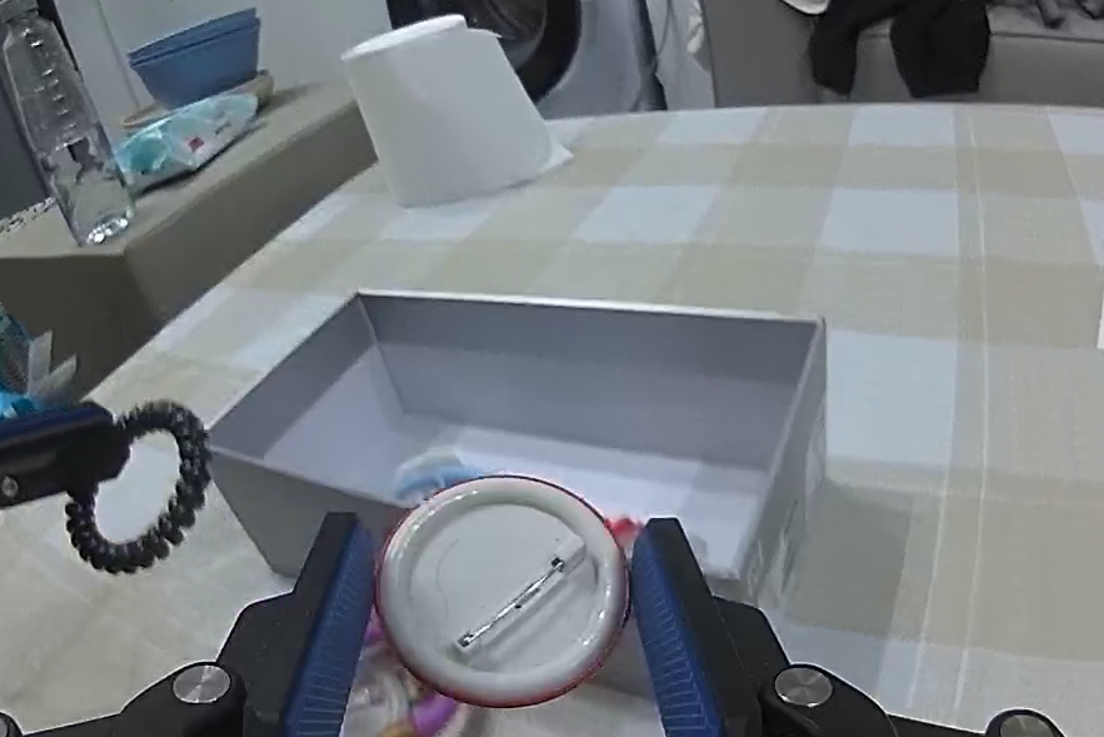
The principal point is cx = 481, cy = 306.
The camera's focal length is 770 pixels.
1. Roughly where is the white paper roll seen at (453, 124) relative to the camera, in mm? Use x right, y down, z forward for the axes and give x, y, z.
(-37, -147, 522)
